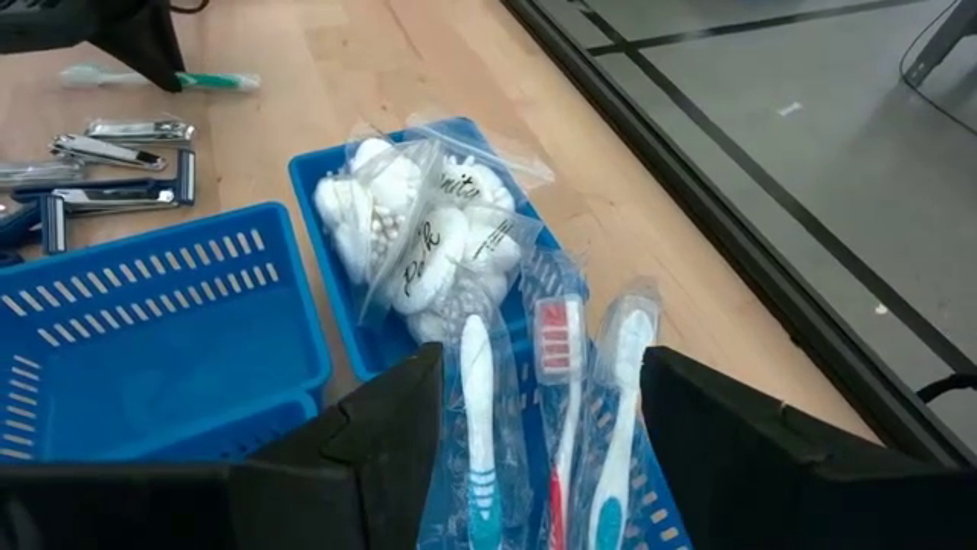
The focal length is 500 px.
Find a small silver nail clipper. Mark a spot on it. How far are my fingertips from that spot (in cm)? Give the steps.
Where the fingertips would meet: pixel (541, 362), depth ≈ 10.9 cm
Small silver nail clipper: pixel (83, 147), depth ≈ 34.1 cm
Forward = object depth − fingertip depth = 34.1 − 10.9 = 23.2 cm
Right of the fingertips ≈ -29.6 cm
Down from the fingertips ≈ -11.0 cm
Distance = √(forward² + right² + down²) = √(23.2² + (-29.6)² + (-11.0)²) = 39.2 cm
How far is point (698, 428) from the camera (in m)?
0.08
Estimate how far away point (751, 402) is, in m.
0.07
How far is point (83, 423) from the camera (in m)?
0.24
